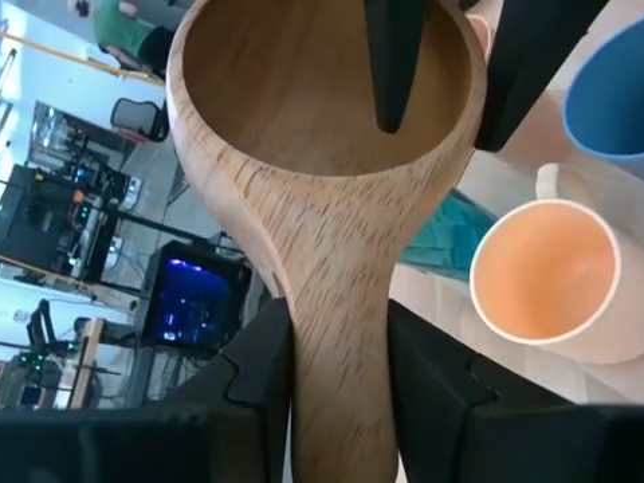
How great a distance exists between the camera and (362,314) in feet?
0.291

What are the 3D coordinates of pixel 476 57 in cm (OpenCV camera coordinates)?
(4.1, -4.9, 11.8)

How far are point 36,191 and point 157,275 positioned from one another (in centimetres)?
107.7

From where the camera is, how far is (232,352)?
74mm

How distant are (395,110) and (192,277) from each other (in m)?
2.367

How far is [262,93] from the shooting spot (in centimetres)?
13.9

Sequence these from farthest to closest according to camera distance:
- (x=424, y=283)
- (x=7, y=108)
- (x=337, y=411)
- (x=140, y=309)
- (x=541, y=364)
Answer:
(x=7, y=108) > (x=140, y=309) > (x=424, y=283) > (x=541, y=364) > (x=337, y=411)

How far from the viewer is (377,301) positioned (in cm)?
9.0

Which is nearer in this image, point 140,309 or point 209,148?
point 209,148

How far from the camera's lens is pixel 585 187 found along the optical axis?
304mm

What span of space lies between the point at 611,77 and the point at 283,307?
0.256 m

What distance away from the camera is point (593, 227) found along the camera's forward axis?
0.250 metres

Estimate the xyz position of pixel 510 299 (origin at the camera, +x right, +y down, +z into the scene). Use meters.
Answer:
(0.121, 0.038, 0.287)

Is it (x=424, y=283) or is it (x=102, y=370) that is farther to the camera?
(x=102, y=370)

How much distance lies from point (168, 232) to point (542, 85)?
123.96 inches

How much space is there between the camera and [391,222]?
9.8cm

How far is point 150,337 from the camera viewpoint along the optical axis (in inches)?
86.01

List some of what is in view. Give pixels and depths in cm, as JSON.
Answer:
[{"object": "orange cup", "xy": [548, 275], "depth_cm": 29.9}, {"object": "mug", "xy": [635, 302], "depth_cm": 23.1}]
